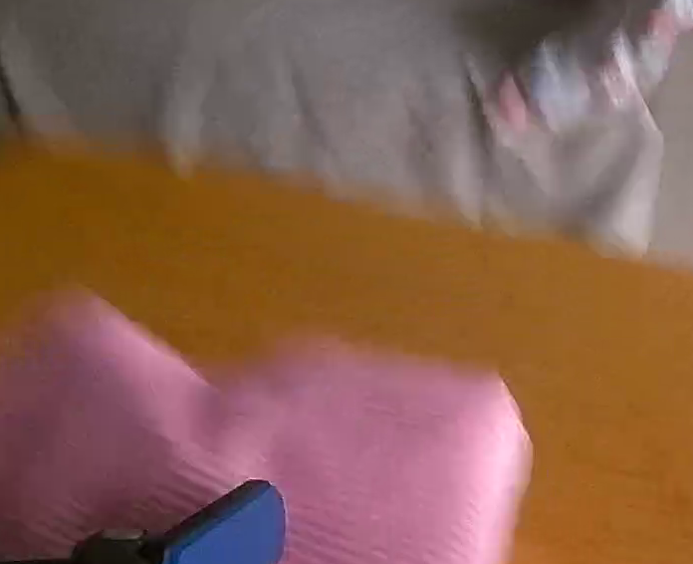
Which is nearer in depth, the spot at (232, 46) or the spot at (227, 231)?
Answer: the spot at (227, 231)
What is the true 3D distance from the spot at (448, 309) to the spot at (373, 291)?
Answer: 0.031 metres
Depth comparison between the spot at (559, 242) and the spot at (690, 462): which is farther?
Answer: the spot at (559, 242)
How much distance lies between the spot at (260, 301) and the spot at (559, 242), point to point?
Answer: 0.145 metres
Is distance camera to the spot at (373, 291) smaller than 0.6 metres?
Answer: yes
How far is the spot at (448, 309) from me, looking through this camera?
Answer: 0.296 metres
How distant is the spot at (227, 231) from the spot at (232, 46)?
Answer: 0.728 metres
